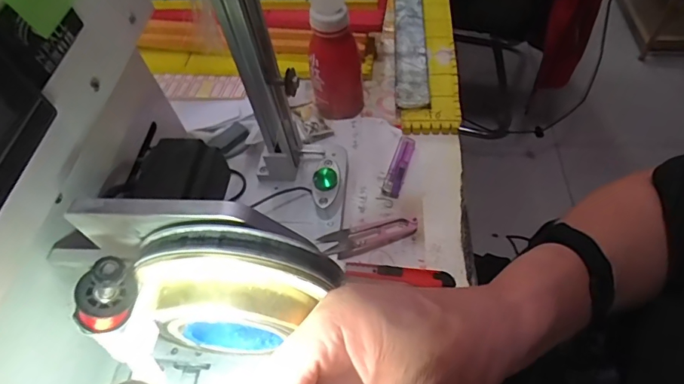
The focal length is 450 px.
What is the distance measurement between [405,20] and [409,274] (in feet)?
1.23

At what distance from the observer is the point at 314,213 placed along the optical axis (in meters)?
0.45

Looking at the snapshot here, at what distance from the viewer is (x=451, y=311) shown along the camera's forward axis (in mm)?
216

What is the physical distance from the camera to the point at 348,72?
51.5 centimetres

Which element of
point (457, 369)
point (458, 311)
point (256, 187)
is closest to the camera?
point (457, 369)

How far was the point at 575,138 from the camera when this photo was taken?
137.4 centimetres

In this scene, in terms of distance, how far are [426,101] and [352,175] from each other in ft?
0.43

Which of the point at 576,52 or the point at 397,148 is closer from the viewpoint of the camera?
the point at 397,148

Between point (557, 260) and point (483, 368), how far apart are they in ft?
0.35

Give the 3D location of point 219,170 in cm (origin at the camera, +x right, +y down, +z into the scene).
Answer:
(-10.6, -1.9, 40.2)

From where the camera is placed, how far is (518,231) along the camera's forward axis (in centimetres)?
147.4

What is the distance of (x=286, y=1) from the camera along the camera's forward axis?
1.847 ft

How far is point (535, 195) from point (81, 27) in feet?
4.58

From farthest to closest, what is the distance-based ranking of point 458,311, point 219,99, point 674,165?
point 219,99 → point 674,165 → point 458,311

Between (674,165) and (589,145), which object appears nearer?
(674,165)

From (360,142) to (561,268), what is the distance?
0.971ft

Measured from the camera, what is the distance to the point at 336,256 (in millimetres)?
426

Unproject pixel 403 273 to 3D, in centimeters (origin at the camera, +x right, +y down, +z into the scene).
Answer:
(5.7, 7.6, 42.0)

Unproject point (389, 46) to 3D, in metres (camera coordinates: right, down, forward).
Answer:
(0.066, -0.203, 0.619)

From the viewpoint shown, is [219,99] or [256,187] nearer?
[256,187]

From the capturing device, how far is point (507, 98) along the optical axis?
1396mm

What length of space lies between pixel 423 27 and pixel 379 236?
321mm

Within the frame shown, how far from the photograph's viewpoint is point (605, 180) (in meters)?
1.40
